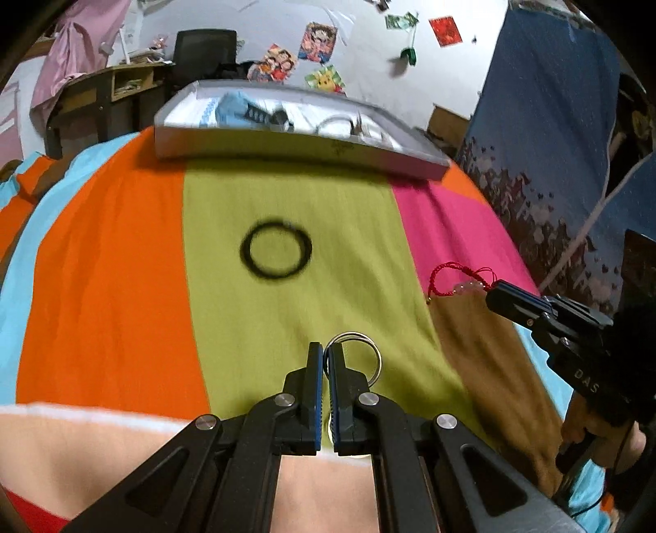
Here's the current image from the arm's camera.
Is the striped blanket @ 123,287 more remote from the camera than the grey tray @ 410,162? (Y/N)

N

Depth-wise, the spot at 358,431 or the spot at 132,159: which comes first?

the spot at 358,431

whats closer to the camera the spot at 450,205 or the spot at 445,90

the spot at 450,205

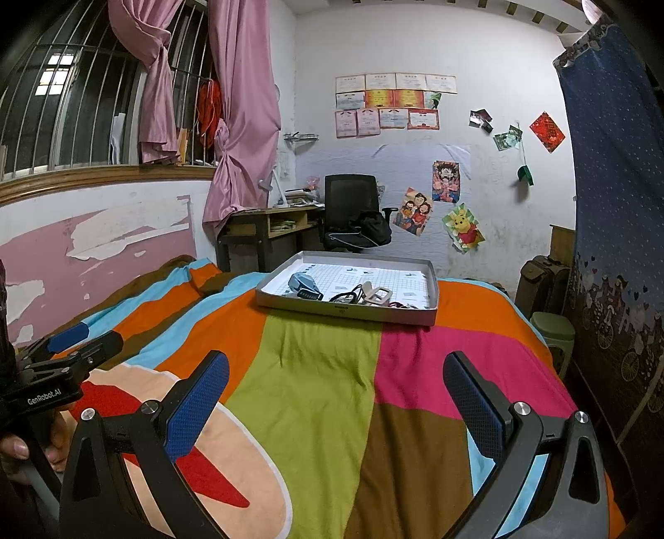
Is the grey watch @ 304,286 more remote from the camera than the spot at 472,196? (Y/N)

N

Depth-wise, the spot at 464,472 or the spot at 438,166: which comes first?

the spot at 464,472

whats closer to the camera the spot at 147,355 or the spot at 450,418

the spot at 450,418

